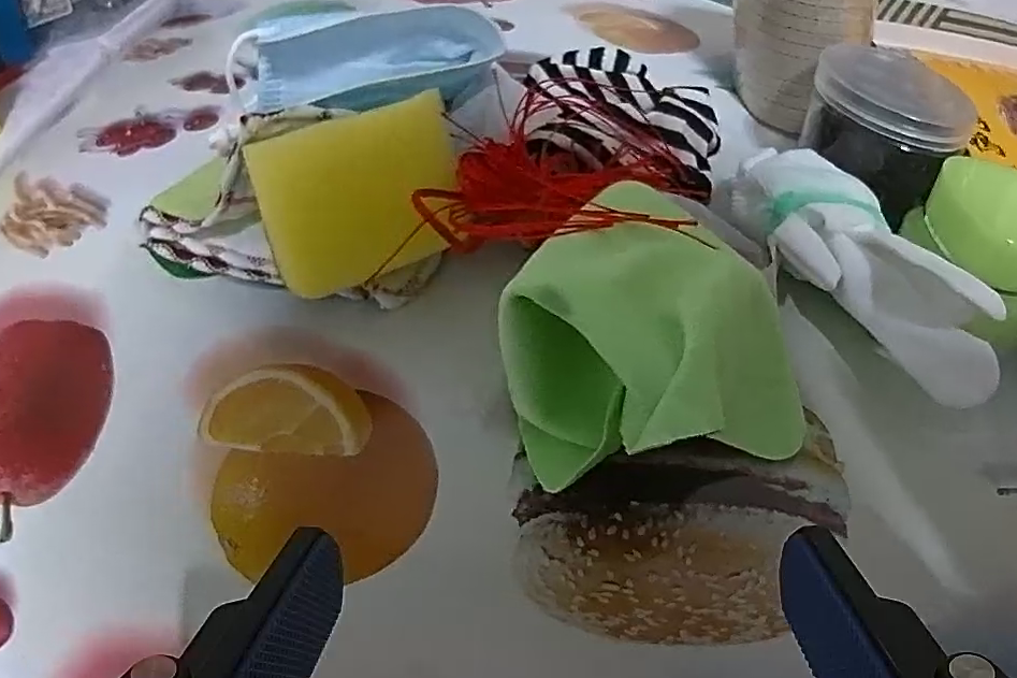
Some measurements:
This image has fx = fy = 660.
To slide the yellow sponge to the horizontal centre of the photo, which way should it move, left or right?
Right
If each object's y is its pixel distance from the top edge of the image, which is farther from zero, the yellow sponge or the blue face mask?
The yellow sponge
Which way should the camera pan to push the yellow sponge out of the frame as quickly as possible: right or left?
Right
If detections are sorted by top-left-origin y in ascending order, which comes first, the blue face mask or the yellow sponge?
The blue face mask
